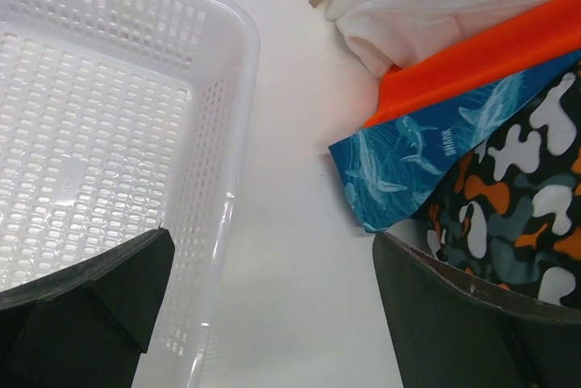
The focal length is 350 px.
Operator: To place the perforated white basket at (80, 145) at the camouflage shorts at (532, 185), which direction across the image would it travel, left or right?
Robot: right
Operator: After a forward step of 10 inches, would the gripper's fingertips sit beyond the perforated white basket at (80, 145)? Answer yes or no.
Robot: yes
